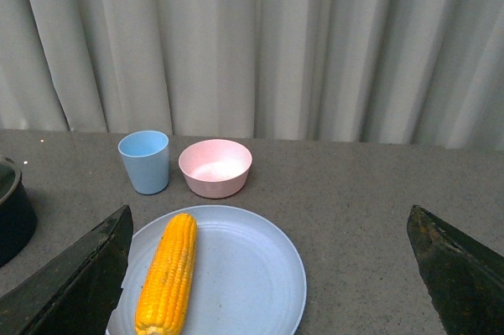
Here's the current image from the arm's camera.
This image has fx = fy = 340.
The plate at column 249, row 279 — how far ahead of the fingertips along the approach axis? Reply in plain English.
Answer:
About 18.6 centimetres, forward only.
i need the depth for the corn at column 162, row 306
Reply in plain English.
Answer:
Close to 32.1 centimetres.
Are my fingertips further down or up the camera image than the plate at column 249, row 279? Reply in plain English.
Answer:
The fingertips are further up in the camera image.
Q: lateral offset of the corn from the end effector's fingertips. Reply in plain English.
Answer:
Approximately 8.0 centimetres to the left.
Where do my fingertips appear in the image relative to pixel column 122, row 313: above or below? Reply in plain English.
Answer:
The fingertips appear above pixel column 122, row 313 in the image.
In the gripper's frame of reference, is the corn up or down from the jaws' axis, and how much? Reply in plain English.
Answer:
23.1 centimetres down relative to the gripper axis.
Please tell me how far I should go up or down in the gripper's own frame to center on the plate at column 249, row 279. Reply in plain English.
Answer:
Go 27.7 centimetres down.
